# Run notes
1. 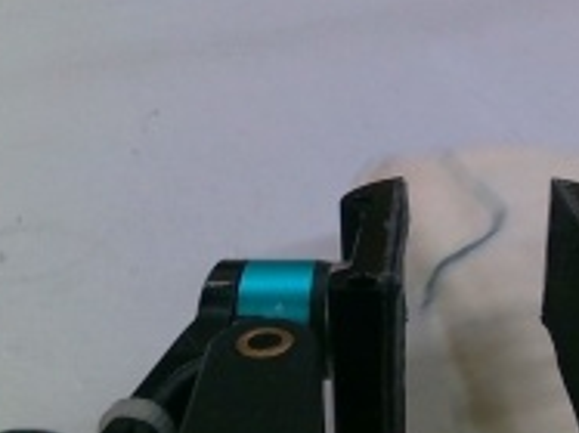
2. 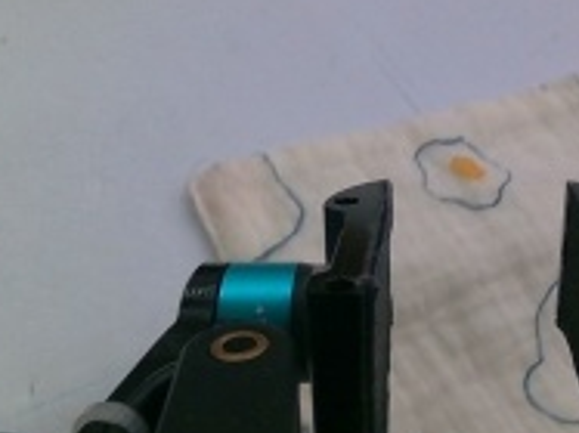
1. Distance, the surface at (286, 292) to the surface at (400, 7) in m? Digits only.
0.183
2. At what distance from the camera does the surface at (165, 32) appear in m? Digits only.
0.221
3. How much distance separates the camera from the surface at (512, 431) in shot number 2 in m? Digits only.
0.148
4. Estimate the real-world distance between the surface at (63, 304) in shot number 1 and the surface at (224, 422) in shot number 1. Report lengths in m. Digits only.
0.123
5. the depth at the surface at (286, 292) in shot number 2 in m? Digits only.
0.081
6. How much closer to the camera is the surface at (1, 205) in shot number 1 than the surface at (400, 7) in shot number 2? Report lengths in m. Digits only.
0.045
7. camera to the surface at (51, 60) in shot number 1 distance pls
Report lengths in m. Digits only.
0.236
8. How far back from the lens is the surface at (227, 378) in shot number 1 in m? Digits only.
0.066
